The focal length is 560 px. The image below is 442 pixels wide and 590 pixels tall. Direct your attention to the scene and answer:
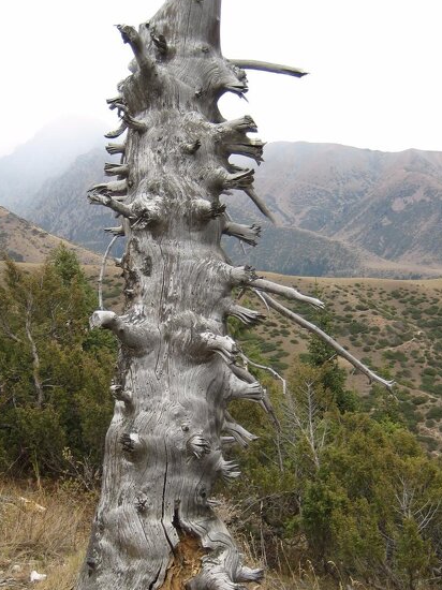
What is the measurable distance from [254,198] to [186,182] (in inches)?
28.3

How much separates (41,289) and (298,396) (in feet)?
15.3

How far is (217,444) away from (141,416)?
0.37 meters

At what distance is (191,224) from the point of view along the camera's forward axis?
296 cm

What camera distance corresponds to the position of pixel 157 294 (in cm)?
277

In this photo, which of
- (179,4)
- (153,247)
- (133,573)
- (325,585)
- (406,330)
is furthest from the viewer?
(406,330)

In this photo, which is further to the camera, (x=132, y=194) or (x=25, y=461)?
(x=25, y=461)

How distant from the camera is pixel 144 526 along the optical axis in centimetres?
230

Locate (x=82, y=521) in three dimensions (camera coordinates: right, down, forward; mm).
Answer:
(-1246, 2036, 4869)

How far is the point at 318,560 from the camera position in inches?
246

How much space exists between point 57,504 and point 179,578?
3.38 meters

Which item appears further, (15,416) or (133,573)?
(15,416)

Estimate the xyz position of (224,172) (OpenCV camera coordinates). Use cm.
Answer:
(2, -65, 303)

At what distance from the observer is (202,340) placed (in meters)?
2.58

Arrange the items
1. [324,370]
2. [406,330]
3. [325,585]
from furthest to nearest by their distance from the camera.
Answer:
[406,330], [324,370], [325,585]

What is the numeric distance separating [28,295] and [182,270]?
6.36 metres

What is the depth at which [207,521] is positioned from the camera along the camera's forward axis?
7.97 ft

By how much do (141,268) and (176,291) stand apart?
0.78ft

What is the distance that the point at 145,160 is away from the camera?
10.4 feet

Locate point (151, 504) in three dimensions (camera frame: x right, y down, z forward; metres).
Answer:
(-0.30, 0.90, 2.34)

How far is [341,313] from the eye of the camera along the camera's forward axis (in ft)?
162

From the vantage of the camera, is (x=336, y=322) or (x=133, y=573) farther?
(x=336, y=322)

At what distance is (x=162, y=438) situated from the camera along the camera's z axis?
239 centimetres
